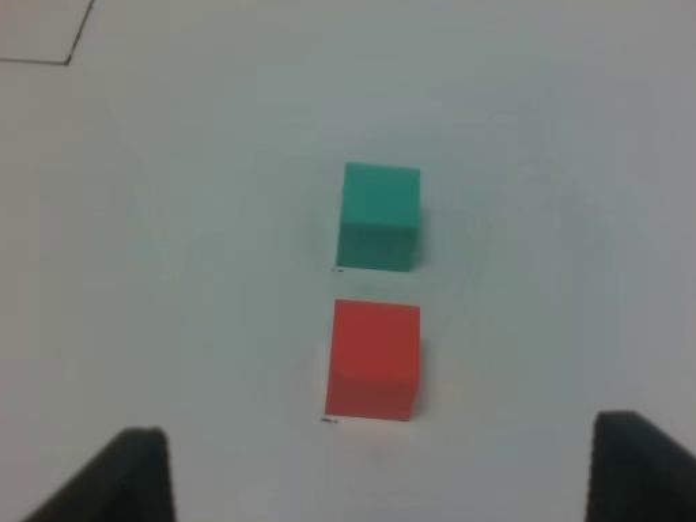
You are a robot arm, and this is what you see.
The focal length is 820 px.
> Estimate how far from the lens the surface at (211, 12) is.
Roughly 22.5 in from the viewpoint.
> If you measured from the camera, would the surface at (190, 80) or the surface at (248, 437) be closer?
It looks like the surface at (248, 437) is nearer.
> The surface at (41, 375) is how far from the camera?
It's roughly 15.3 in from the lens.
> Taking depth into account, what's the distance between the surface at (211, 12) and the surface at (248, 437)?
I get 12.7 in.
> Looking at this photo, what's the depth of the surface at (465, 108)?
21.0 in from the camera.
> How far away does the surface at (685, 505) sit from the point where this was shot?
Approximately 4.3 in.
> Tell me the distance from the viewpoint to the surface at (38, 366).
Depth: 15.4 in.
